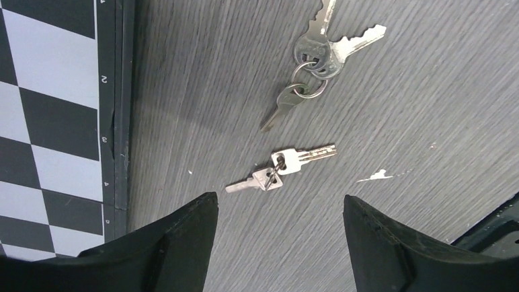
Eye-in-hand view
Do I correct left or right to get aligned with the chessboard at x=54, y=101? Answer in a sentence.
The chessboard at x=54, y=101 is positioned to the gripper's left.
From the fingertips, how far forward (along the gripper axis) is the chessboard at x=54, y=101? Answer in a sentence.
Looking down the gripper's axis, the fingertips are behind the chessboard at x=54, y=101 by 3.3 cm.
